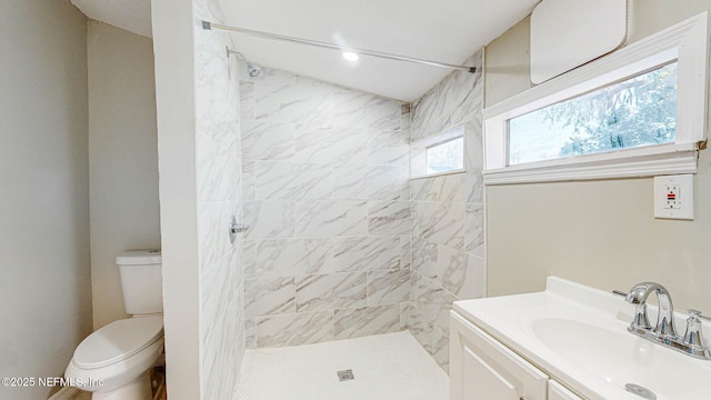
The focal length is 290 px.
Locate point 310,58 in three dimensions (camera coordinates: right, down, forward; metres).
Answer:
(-0.34, -1.08, 2.18)

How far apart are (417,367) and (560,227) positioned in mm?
1599

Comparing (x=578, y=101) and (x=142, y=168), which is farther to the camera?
(x=142, y=168)

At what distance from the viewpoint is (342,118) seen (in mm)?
2600

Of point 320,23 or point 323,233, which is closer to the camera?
point 320,23

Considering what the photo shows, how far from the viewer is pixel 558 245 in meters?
1.27

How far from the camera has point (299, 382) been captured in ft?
6.76

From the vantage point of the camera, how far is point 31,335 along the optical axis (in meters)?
1.56

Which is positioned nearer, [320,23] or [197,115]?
[197,115]

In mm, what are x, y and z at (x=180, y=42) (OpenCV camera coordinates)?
(-765, -687, 1249)

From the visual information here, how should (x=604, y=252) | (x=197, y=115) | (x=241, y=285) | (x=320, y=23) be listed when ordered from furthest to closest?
(x=241, y=285)
(x=320, y=23)
(x=197, y=115)
(x=604, y=252)

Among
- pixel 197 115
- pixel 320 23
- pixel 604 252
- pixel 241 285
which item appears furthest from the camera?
pixel 241 285

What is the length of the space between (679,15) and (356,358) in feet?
8.48

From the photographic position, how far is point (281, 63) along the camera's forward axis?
7.68 feet

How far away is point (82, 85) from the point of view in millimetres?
1930

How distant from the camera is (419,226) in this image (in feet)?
8.54

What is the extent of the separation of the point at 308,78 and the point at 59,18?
1603 millimetres

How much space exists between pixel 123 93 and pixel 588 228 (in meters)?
2.85

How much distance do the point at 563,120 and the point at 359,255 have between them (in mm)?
1829

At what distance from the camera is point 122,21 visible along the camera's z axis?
1.94m

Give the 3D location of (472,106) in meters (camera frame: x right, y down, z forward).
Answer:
(0.76, -0.61, 1.86)

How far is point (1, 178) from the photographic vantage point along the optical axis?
4.73 feet

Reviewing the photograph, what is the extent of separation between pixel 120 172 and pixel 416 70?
226 centimetres
